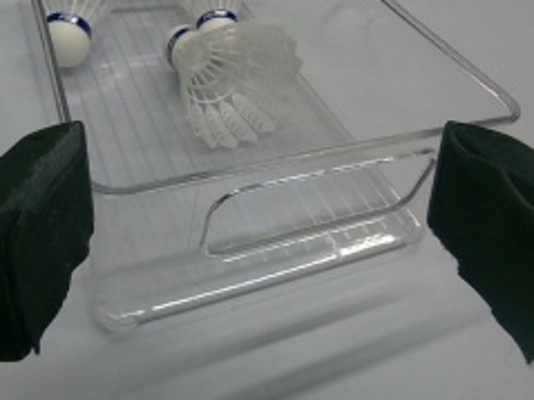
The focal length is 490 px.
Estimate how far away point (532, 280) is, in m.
0.078
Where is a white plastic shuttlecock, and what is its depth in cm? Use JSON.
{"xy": [242, 103], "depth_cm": 26.3}
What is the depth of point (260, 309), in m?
0.189
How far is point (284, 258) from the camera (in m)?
0.207
